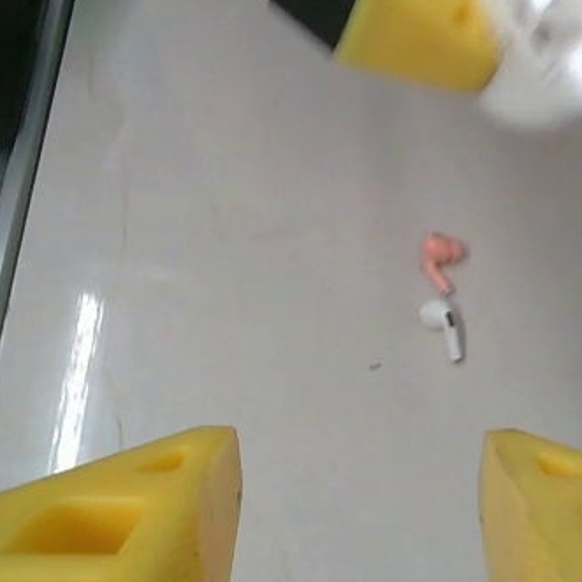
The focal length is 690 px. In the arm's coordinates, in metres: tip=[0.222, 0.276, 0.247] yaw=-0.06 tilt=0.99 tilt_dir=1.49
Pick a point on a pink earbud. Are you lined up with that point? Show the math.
Pink earbud: at (442, 257)
Spot straight below the gripper: (339, 561)
Error right in the picture: about 0.051 m
Error up in the picture: about 0.143 m
Picture right, in the arm's axes = (cos(yaw), sin(yaw)) = (cos(-0.06), sin(-0.06)) = (0.998, -0.060)
Picture up, in the arm's axes = (-sin(yaw), cos(yaw)) = (0.060, 0.998)
Move = error right * picture right + error up * picture up = 0.051 * (0.998, -0.060) + 0.143 * (0.060, 0.998) = (0.059, 0.140) m
Goal = tip + move = (0.222, 0.276) + (0.059, 0.140) = (0.281, 0.416) m
Length of the move = sqrt(0.059^2 + 0.140^2) = 0.152 m
Lined up (within 0.02 m)? 0.152 >= 0.02, so no
